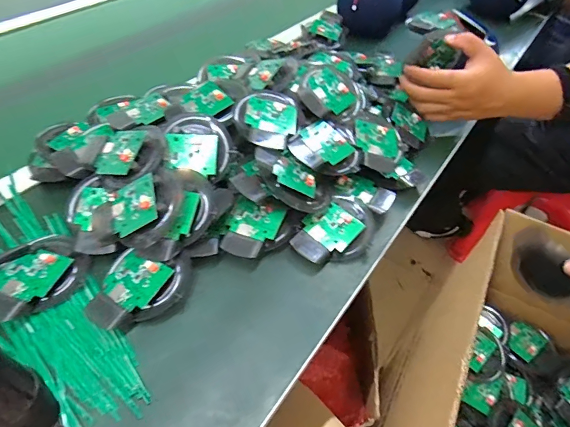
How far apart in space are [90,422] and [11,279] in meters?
0.16

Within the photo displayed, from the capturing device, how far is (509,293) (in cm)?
65.1

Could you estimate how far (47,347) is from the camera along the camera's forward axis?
333mm

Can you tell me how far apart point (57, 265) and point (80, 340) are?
0.08 metres

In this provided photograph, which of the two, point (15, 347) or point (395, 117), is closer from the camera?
point (15, 347)

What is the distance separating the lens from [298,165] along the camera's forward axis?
1.396 feet

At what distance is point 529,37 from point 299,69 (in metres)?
0.91

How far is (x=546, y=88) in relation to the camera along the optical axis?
0.53 meters

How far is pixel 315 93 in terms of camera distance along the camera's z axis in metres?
0.47

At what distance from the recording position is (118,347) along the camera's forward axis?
1.098 feet

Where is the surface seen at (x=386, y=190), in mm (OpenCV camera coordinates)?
(128, -29, 461)

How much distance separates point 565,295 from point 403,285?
83.1cm

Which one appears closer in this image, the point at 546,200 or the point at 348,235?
the point at 348,235

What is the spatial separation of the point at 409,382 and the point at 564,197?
758 mm

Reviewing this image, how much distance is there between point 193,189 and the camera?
39.4 cm

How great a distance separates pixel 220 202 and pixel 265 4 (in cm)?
82.7

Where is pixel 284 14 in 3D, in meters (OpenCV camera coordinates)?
(-0.001, -0.567, 1.040)

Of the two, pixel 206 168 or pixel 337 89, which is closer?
pixel 206 168

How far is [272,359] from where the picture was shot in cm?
34.0

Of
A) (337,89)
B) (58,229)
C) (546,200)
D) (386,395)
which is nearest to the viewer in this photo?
(58,229)

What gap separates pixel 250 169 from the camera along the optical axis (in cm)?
42.8

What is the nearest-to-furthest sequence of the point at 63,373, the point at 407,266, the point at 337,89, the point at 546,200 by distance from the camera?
the point at 63,373 < the point at 337,89 < the point at 546,200 < the point at 407,266

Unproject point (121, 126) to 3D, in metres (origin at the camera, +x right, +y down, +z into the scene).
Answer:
(-0.203, -0.108, 0.453)
